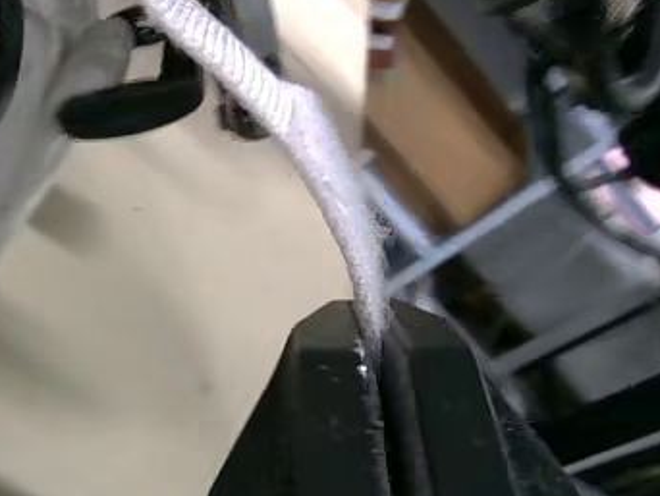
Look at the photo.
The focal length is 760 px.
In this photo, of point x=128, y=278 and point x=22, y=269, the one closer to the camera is point x=22, y=269.
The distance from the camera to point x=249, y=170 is 8 inches.
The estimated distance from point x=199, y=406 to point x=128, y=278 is 1 inch.
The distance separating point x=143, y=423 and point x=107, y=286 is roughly 1 inch.
